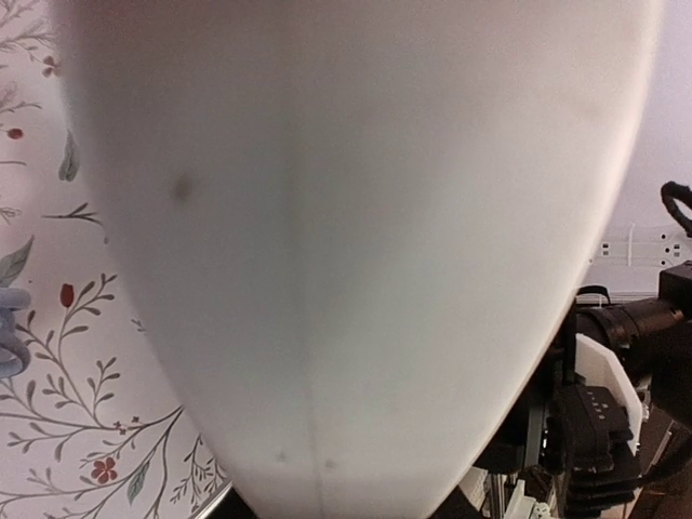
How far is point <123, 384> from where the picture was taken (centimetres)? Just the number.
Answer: 16.4
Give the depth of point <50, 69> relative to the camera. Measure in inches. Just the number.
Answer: 5.2
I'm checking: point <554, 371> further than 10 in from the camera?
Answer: No.
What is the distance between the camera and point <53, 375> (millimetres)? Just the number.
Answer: 135
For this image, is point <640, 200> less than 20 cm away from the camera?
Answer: No.
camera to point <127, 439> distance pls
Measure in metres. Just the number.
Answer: 0.160
